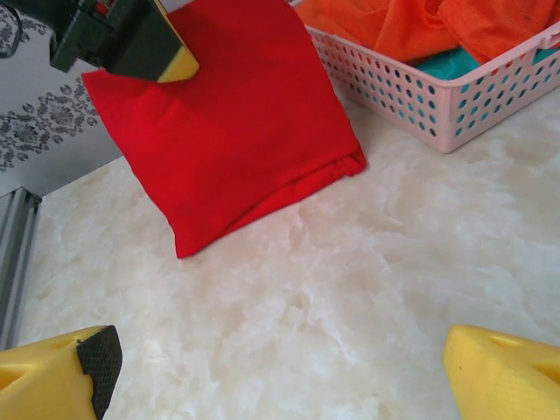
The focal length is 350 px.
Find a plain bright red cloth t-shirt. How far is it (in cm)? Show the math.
Pixel: (226, 146)
Endpoints: (127, 160), (320, 65)
Size in pixels = sqrt((320 - 127)^2 + (160 - 65)^2) = 215 px
Actual size ≈ 19.0 cm
Depth = focal length * actual size / size in pixels = 350 * 19.0 / 215 = 30.9 cm
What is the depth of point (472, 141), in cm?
32.7
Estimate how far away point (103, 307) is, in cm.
32.9
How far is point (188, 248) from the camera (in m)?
0.333
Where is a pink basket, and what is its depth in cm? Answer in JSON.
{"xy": [444, 113], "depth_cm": 28.7}
